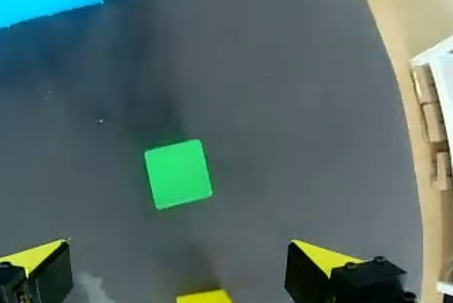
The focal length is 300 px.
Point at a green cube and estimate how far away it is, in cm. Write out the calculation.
Pixel: (175, 168)
Opposite edges: (171, 145), (184, 202)
Apparent size = √((184 − 171)² + (202 − 145)²) = 58 px
True size ≈ 2.9 cm
Depth = focal length × true size ÷ apparent size = 300 × 2.9 ÷ 58 = 15.0 cm
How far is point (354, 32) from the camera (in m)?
0.204
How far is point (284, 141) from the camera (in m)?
0.184
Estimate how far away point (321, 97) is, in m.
0.192
